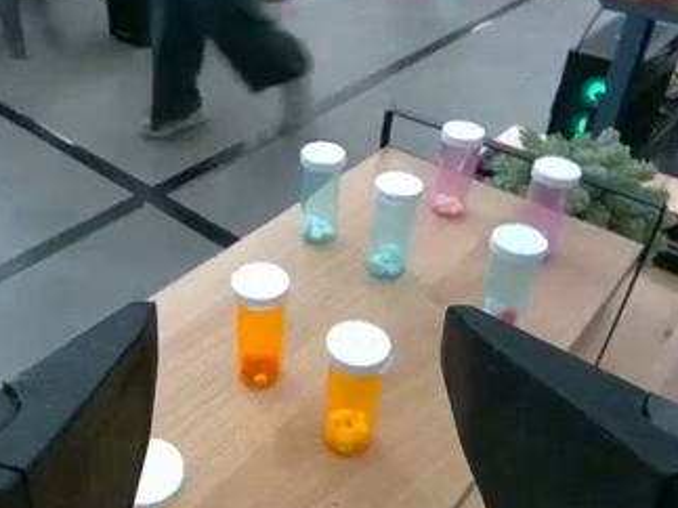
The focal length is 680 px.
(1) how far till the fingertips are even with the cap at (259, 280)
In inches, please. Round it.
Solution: About 7 inches.
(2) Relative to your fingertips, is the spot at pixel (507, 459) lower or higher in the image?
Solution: Lower.
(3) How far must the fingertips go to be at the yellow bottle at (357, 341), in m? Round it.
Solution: About 0.18 metres.
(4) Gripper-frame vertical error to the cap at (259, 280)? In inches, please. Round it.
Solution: 3 inches down.
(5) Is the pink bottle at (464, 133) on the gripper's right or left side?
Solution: Right.
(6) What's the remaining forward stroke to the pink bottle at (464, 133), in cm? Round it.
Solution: About 34 centimetres.
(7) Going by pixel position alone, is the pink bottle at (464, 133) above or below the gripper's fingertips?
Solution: Above.
